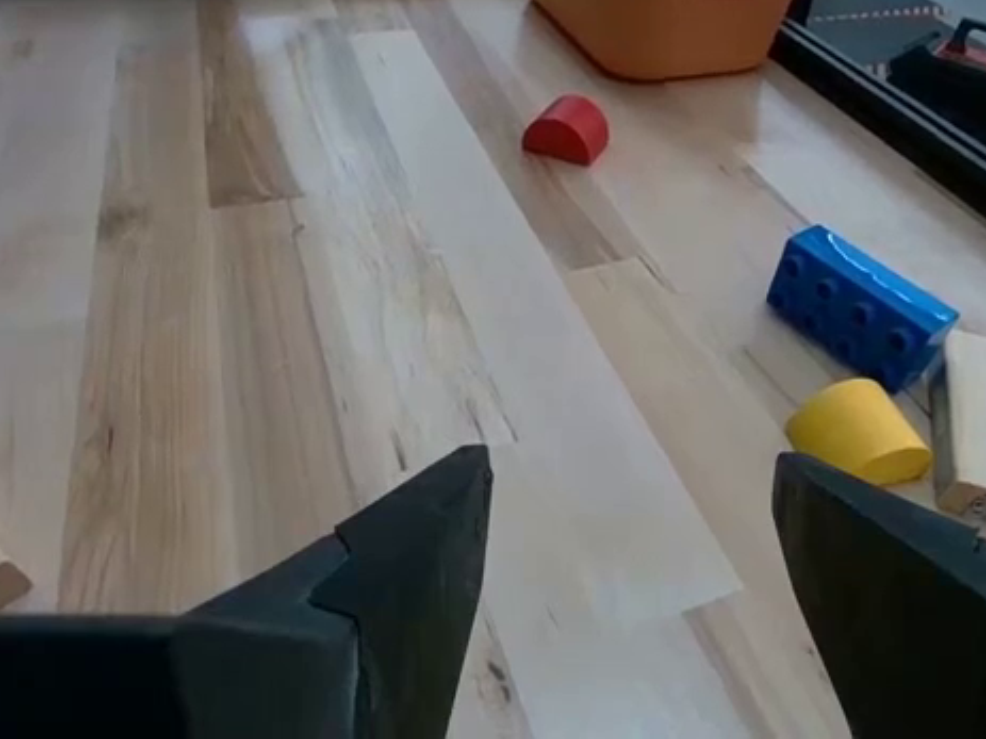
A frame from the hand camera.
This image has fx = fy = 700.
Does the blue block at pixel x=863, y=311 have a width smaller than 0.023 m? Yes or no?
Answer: no
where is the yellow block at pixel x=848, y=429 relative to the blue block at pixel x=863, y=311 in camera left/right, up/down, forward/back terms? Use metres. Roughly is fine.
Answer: 0.02 m left; 0.04 m down; 0.03 m back
